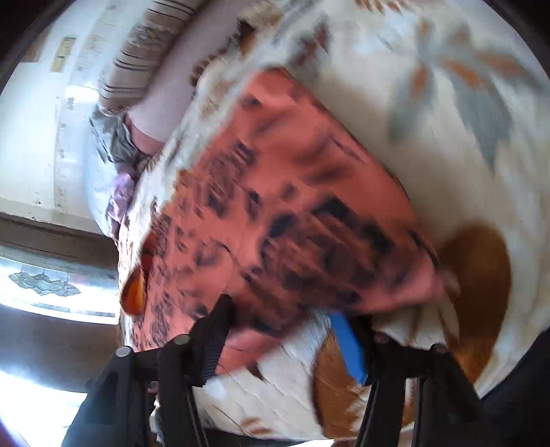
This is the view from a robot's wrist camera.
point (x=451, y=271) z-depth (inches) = 2.9
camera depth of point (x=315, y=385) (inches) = 4.4
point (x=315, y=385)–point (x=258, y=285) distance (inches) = 3.0
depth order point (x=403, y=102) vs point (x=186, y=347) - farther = point (x=403, y=102)
